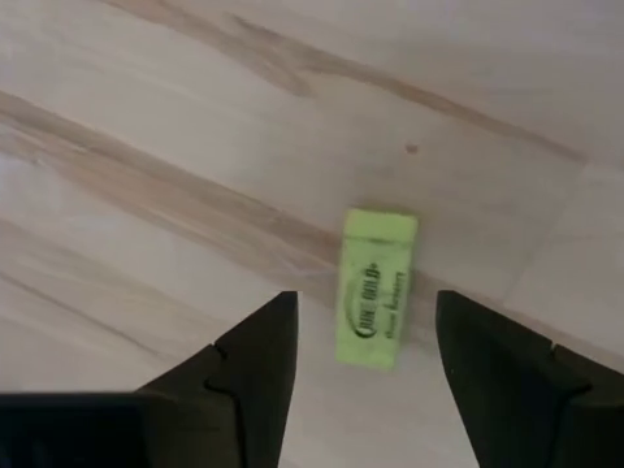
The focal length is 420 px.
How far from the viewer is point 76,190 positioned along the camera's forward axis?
147mm

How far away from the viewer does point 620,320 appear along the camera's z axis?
112mm

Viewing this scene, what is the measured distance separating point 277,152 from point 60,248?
94 mm

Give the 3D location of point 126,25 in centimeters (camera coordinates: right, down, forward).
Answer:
(-5.4, -6.1, 12.4)

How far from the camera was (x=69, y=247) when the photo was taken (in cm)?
15.6

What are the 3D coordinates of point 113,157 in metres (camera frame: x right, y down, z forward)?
(-0.065, -0.025, 0.139)

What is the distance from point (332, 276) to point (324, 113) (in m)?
0.05

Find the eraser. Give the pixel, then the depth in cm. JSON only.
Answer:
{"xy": [376, 289], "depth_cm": 12.3}

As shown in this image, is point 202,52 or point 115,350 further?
point 115,350

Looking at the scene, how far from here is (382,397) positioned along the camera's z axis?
0.14 metres

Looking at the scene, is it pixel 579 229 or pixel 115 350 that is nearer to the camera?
pixel 579 229

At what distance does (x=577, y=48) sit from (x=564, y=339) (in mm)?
78

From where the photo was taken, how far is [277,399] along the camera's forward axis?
8.0 cm

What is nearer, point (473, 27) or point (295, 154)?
point (473, 27)

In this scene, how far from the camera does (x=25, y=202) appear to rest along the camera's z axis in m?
0.15

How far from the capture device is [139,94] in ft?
0.42

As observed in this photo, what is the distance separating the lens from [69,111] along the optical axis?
0.14m

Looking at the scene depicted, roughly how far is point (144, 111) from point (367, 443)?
0.442ft
